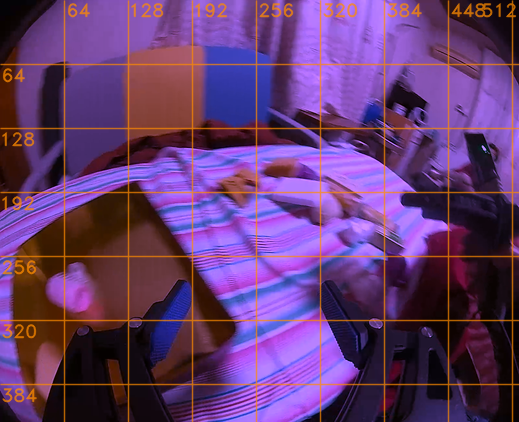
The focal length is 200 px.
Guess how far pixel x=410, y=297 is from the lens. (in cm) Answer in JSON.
{"answer_cm": 25.1}
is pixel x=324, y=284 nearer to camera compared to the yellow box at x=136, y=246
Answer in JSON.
{"answer": true}
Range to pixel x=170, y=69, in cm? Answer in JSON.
{"answer_cm": 63.9}
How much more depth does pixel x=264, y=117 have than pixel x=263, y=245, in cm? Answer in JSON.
{"answer_cm": 70.0}
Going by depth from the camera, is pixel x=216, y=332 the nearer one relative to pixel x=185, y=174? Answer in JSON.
{"answer": true}
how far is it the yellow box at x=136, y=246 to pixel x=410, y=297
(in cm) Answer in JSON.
{"answer_cm": 44.7}
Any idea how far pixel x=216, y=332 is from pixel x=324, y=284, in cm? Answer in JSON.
{"answer_cm": 14.6}
